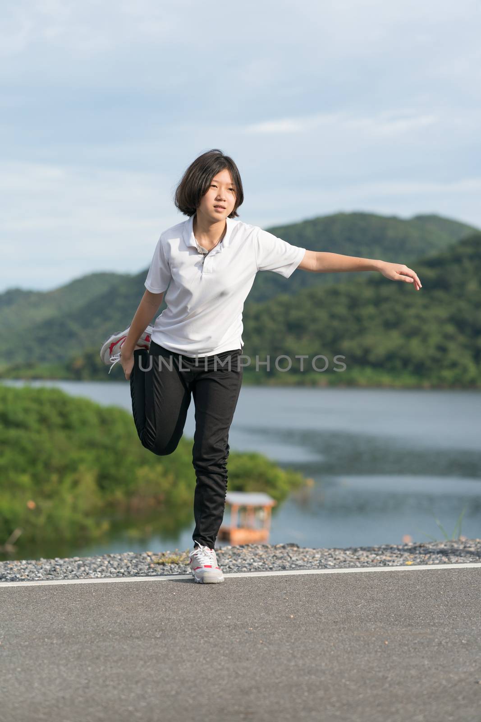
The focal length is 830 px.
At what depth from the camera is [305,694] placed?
2557mm

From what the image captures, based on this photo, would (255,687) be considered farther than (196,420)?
No

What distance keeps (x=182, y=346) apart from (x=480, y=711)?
2.31 meters

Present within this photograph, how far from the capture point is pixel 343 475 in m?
70.9

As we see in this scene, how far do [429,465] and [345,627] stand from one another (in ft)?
245

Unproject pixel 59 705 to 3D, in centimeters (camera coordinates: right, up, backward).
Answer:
(-54, -102, -246)

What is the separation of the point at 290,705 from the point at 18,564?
325cm

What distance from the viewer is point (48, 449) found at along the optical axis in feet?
159

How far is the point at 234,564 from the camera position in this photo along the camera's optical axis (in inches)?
196

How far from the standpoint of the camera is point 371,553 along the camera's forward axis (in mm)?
5797

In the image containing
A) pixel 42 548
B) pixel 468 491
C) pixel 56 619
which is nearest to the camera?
pixel 56 619

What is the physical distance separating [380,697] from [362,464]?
77.5m

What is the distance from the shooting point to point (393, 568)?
4516 mm

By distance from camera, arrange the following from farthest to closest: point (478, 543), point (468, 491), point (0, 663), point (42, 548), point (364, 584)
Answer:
point (468, 491)
point (42, 548)
point (478, 543)
point (364, 584)
point (0, 663)

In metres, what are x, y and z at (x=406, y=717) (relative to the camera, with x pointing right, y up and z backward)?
(0.47, -1.02, -2.38)

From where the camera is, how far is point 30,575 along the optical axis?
4691 millimetres

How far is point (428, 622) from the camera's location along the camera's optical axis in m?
3.40

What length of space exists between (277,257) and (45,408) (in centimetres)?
4970

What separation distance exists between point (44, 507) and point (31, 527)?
75.6 inches

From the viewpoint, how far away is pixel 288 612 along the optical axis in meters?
3.55

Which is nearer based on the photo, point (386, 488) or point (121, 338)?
point (121, 338)

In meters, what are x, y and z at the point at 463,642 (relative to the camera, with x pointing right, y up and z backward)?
(0.83, -1.05, -3.12)

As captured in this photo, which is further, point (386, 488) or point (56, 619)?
point (386, 488)
